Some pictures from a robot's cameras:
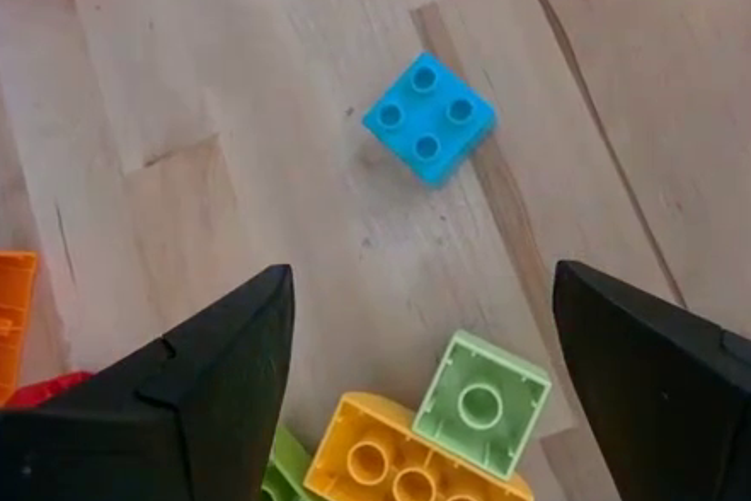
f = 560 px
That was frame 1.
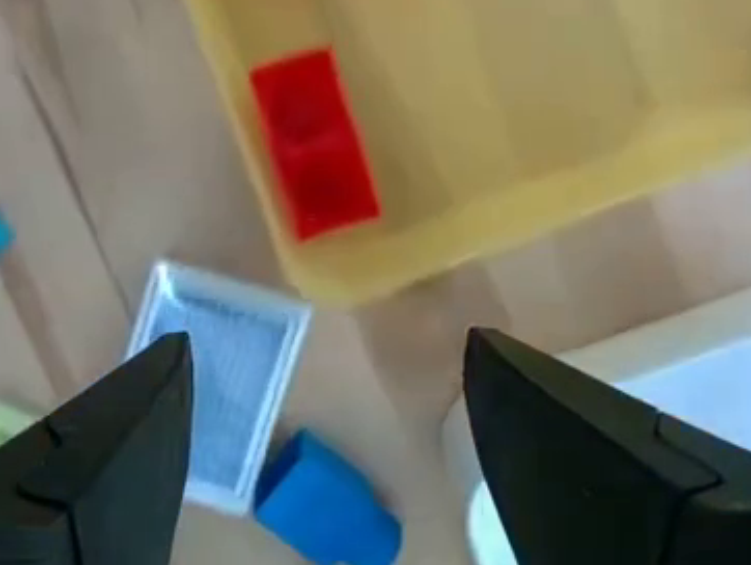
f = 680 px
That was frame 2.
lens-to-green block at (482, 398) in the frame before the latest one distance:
17 centimetres
